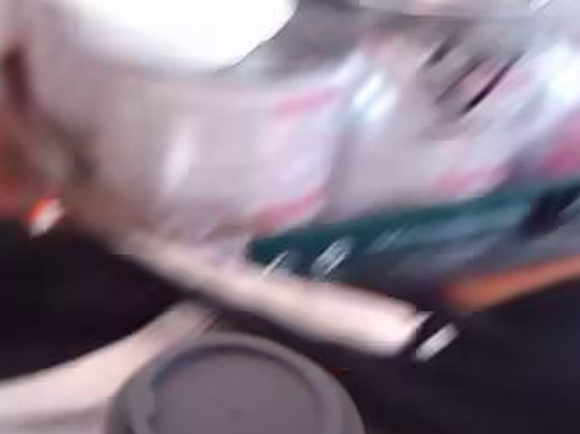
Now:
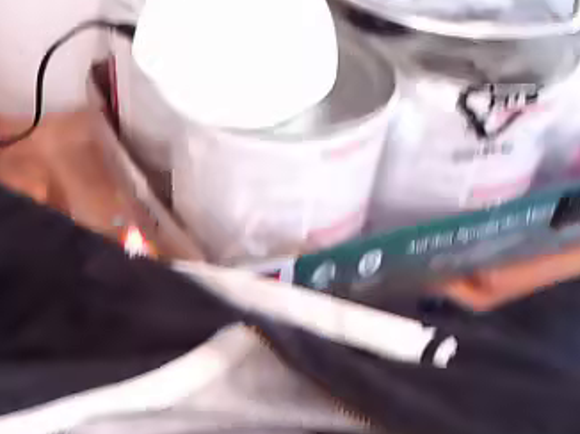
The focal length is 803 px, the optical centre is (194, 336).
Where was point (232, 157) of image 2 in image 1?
[168, 109]
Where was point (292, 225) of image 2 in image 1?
[242, 192]
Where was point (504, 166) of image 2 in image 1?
[474, 155]
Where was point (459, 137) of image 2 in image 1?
[425, 115]
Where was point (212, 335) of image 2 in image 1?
[147, 318]
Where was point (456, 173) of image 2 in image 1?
[423, 157]
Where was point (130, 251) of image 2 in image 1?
[46, 226]
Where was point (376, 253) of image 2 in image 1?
[334, 247]
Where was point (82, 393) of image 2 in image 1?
out of view
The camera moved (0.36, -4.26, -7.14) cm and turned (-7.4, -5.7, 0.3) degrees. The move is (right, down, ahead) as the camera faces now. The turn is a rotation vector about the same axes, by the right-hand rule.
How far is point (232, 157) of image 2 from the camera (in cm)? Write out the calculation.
Match in image 1: (168, 109)
Lens distortion: small
Without the rotation = (168, 109) rotated by (7.4, 5.7, -0.3) degrees = (247, -9)
Parallax in y = -9 - 157 = -166 px
Pixels from centre = -9 - 336 = -345 px
Depth = (focal length * move down - pixels from centre * move ahead) / parallax = (803 * (-4.26) - (-345) * (-7.14)) / (-166) = (-3420.78 - 2463.3) / (-166) = -5884.08 / (-166) = 35.4 cm
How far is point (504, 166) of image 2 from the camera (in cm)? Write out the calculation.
Match in image 1: (474, 155)
Lens distortion: small
Without the rotation = (474, 155) rotated by (7.4, 5.7, -0.3) degrees = (579, 30)
Parallax in y = 30 - 166 = -136 px
Pixels from centre = 30 - 336 = -306 px
Depth = (focal length * move down - pixels from centre * move ahead) / parallax = (803 * (-4.26) - (-306) * (-7.14)) / (-136) = (-3420.78 - 2184.84) / (-136) = -5605.62 / (-136) = 41.2 cm
